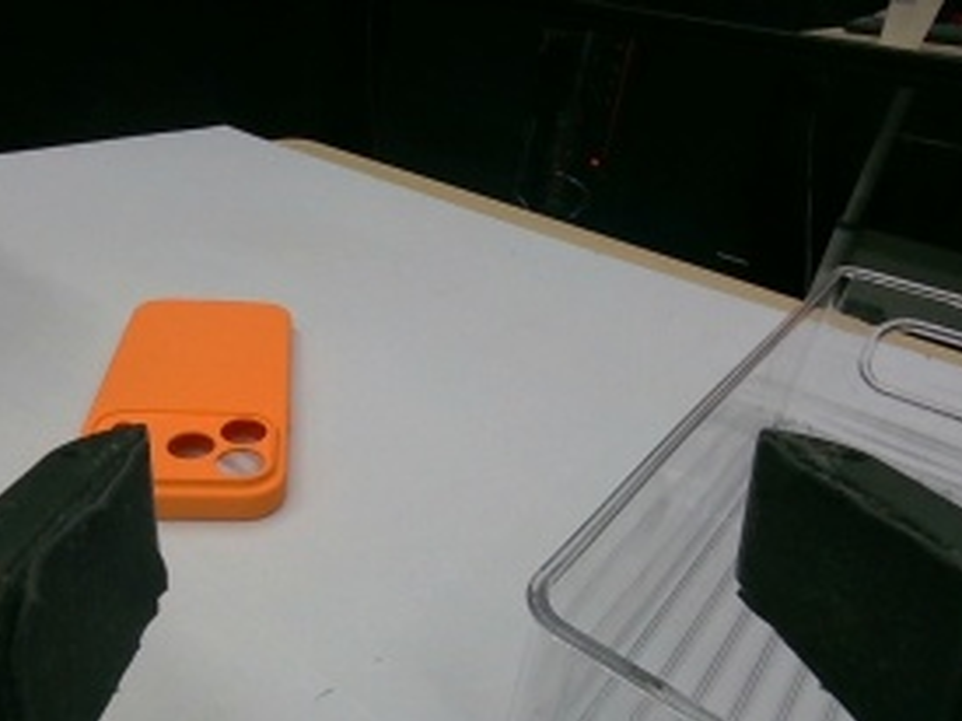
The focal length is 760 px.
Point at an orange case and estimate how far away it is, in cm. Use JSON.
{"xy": [197, 383], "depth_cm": 30.6}
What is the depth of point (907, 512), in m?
0.07
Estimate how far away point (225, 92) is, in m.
1.76
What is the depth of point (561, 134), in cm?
201.4
